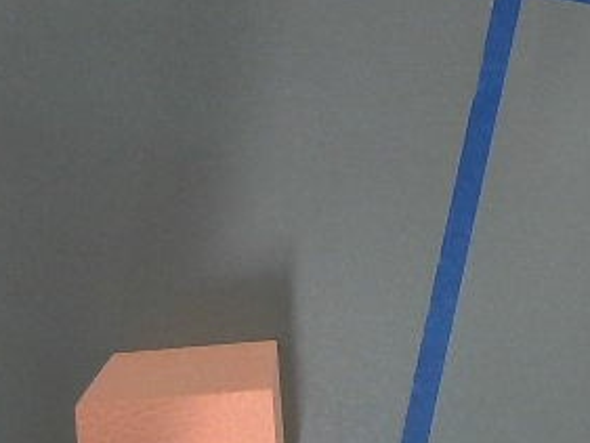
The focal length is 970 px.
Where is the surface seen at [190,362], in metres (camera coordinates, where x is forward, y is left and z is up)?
(0.344, 0.036, -0.049)

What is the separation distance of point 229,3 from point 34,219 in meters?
0.106

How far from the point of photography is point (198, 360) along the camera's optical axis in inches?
13.65

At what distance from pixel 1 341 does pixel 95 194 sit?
0.064m

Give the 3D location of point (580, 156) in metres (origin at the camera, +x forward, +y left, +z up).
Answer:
(0.353, -0.105, 0.024)

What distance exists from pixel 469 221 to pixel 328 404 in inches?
3.37

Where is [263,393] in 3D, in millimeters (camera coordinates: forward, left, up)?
(304, 9, -53)

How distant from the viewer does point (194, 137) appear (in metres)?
0.355

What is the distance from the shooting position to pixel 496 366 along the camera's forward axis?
36.3cm

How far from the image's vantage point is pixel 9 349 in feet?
1.201

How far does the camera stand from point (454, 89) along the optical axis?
351 millimetres

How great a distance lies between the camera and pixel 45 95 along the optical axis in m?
0.355

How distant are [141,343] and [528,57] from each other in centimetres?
17.7

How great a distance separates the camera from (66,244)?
36.1 centimetres

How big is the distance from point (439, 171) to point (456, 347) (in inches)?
2.60

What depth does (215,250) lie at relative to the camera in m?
0.360

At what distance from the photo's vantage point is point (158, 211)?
35.9cm

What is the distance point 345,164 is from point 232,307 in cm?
6.7
